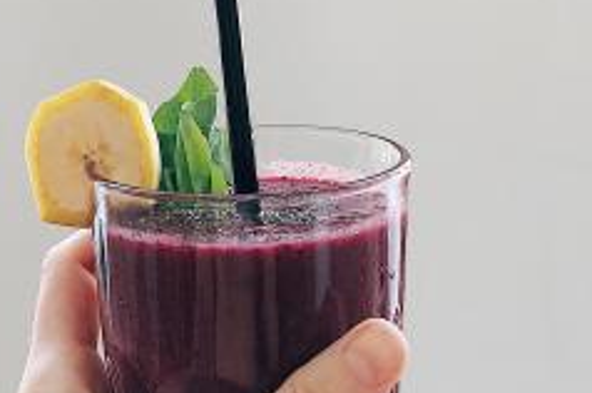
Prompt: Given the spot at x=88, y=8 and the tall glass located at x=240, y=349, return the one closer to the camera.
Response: The tall glass located at x=240, y=349

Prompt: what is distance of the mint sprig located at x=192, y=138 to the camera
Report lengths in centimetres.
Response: About 52.6 cm

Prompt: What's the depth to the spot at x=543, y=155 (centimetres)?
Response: About 70.4 cm

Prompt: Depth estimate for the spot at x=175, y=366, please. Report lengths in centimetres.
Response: About 51.8 cm

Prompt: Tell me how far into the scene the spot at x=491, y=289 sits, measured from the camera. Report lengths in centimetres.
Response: About 71.1 cm

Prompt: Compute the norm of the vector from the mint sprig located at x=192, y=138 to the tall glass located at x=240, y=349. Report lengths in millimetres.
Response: About 56 mm

